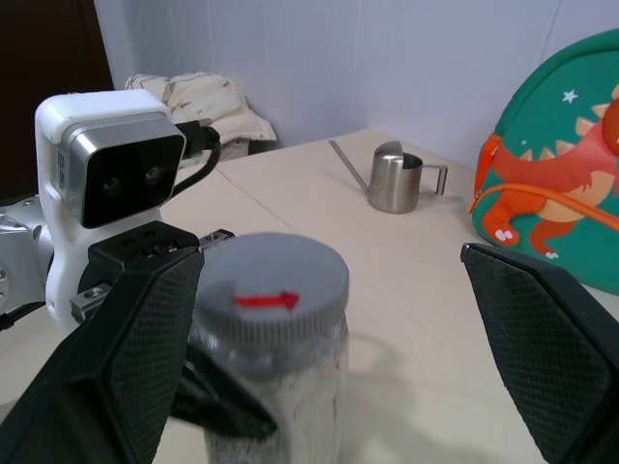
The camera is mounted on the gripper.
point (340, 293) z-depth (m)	0.132
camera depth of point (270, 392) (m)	0.126
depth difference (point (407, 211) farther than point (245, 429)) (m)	0.450
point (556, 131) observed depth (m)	0.431
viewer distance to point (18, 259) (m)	0.182
